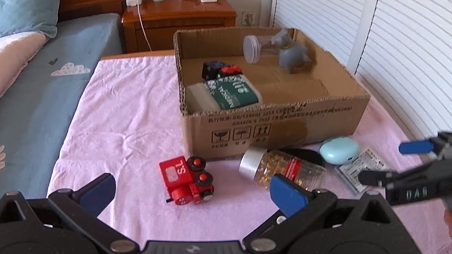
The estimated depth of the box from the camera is 24.2 cm.
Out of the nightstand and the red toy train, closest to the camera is the red toy train.
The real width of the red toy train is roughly 4.8 cm.
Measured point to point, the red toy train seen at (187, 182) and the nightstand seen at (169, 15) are 80.2 cm apart.
